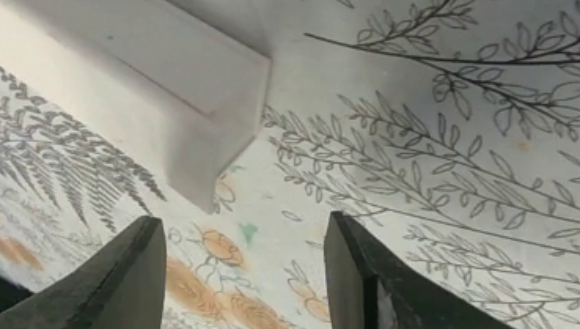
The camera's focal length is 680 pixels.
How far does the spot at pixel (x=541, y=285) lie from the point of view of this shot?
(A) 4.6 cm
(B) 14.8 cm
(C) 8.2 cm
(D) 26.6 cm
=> B
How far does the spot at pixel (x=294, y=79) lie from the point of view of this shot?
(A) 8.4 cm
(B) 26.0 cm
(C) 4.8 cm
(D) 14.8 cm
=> D
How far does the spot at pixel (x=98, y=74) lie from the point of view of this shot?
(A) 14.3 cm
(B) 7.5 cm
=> A
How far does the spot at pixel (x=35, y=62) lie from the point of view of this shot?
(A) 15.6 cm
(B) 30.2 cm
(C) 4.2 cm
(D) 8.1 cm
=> A
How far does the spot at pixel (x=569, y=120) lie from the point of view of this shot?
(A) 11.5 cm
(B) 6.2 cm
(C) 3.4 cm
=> A
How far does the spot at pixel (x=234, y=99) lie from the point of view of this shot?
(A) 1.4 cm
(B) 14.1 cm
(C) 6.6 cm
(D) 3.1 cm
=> B
